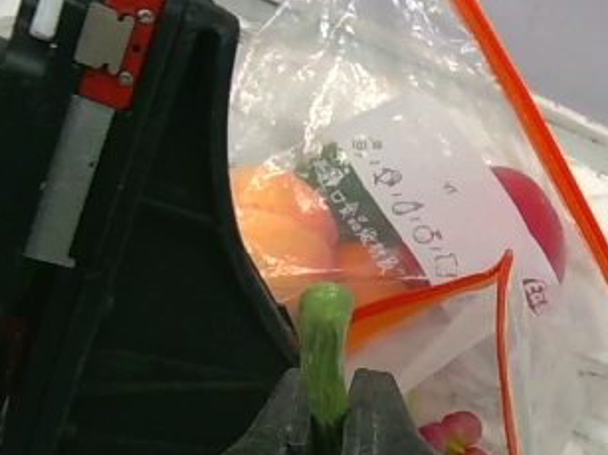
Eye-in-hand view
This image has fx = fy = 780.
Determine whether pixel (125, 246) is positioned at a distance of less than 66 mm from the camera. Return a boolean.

false

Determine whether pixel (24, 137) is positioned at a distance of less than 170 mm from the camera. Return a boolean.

true

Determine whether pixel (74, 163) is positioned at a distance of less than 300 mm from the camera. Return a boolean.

true

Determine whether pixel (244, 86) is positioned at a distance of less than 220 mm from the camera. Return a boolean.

false

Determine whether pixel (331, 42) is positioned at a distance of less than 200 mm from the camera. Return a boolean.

false

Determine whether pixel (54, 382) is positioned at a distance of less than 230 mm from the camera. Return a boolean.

true

